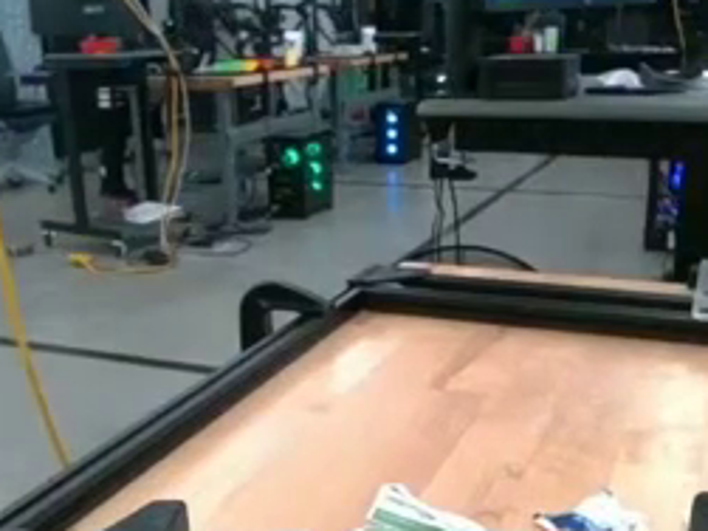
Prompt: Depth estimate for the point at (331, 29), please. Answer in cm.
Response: 499

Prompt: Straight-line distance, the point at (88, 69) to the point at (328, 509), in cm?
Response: 417

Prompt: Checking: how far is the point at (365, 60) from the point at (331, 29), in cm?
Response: 40

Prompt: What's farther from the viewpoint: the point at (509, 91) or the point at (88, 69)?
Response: point at (88, 69)

